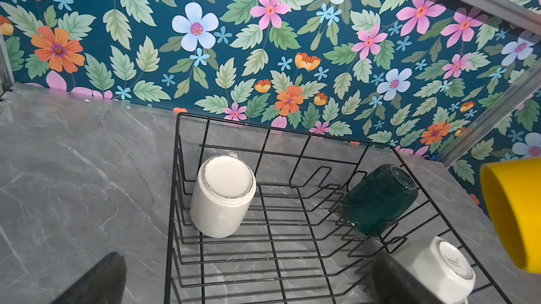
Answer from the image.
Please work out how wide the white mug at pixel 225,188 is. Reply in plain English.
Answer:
A grasp on the white mug at pixel 225,188 requires a jaw opening of about 3.0 inches.
